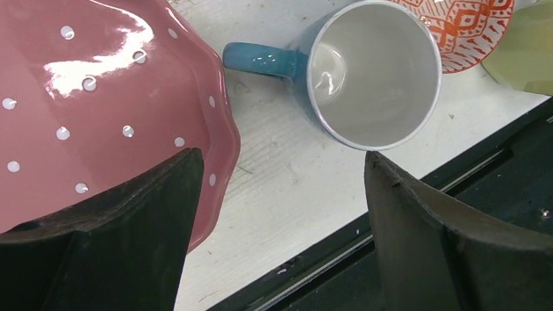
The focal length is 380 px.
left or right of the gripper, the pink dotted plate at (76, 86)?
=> left
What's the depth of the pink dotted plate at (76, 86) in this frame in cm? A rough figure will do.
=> about 21 cm
